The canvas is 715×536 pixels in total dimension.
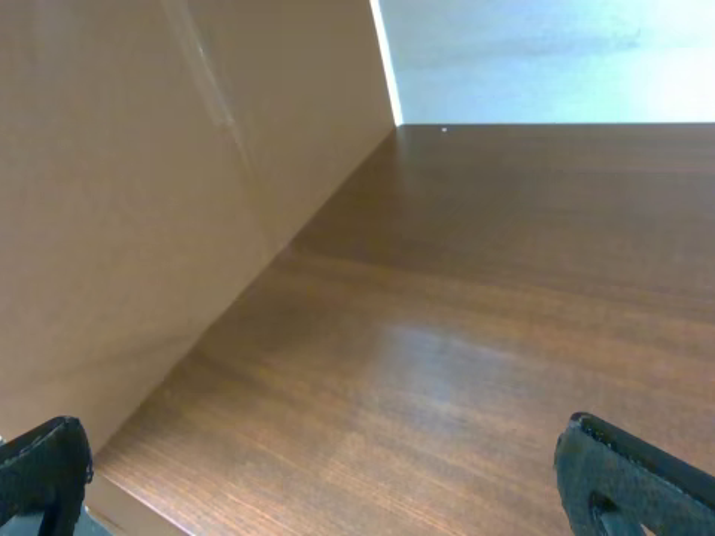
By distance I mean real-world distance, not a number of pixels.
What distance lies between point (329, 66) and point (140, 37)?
34.8cm

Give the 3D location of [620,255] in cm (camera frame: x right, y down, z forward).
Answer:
(30.2, -1.4, 57.0)

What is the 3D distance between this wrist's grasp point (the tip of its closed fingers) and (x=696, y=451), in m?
0.412

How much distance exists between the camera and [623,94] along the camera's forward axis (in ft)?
2.535

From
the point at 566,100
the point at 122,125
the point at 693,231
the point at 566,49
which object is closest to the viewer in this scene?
the point at 122,125

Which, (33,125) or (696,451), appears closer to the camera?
(696,451)

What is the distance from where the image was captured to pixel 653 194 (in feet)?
2.102

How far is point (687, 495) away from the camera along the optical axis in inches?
2.56

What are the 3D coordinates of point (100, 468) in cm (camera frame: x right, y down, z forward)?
(-27.2, 21.2, 49.5)

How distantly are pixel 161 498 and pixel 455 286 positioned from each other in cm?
38.9

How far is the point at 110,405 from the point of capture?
0.524 meters

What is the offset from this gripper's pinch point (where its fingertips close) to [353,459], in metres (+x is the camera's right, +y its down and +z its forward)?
(0.002, 0.142, 0.349)

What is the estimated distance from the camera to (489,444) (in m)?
0.428

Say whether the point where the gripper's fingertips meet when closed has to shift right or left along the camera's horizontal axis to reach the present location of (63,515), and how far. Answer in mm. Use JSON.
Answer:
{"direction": "left", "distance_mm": 47}

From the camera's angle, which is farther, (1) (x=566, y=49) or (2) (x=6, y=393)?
(1) (x=566, y=49)

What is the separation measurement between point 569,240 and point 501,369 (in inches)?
8.59

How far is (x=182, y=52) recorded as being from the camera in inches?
21.22

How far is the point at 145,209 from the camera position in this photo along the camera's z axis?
52.6 centimetres

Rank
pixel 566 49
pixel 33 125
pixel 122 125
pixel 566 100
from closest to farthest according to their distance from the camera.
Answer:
pixel 33 125, pixel 122 125, pixel 566 49, pixel 566 100

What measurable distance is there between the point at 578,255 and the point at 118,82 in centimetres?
54.5

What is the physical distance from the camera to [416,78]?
3.023 feet

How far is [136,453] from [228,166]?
35.9 centimetres

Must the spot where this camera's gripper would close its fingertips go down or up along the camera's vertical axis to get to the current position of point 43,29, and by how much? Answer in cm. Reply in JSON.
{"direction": "up", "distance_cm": 24.6}

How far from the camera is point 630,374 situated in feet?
1.477

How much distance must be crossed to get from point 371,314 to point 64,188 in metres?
0.353

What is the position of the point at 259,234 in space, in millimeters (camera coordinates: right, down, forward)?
(-141, -48, 692)

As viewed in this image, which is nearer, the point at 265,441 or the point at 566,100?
the point at 265,441
